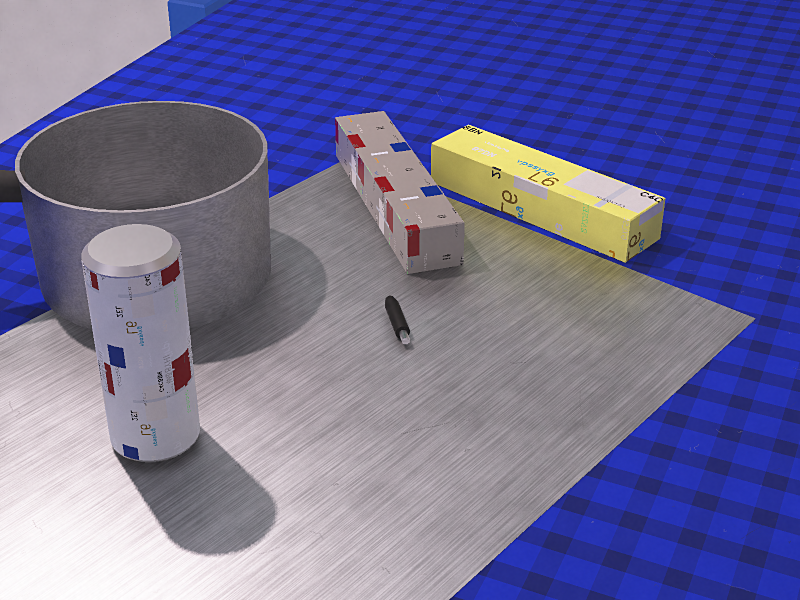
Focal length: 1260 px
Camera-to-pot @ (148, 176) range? 95.7 cm.
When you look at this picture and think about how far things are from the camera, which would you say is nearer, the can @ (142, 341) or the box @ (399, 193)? The can.
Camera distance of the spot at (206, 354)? 82.3 cm.
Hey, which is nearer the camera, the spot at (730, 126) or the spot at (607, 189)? The spot at (607, 189).
